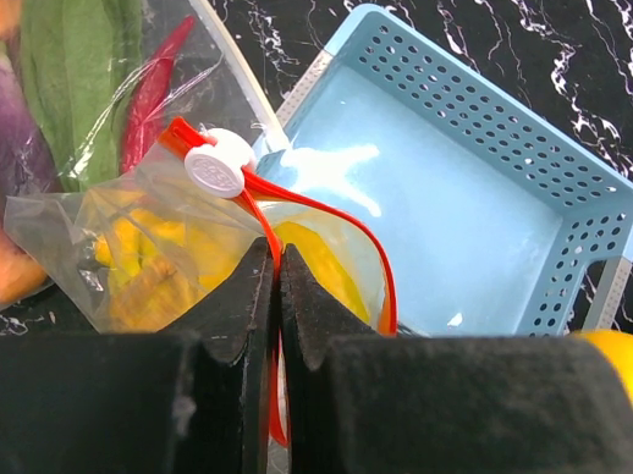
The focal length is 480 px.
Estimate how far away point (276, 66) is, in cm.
45.3
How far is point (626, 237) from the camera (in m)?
0.381
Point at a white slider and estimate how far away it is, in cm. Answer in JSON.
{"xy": [213, 165], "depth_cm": 11.7}
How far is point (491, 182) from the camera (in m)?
0.461
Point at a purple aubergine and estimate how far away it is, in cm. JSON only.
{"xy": [17, 155], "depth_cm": 32.6}
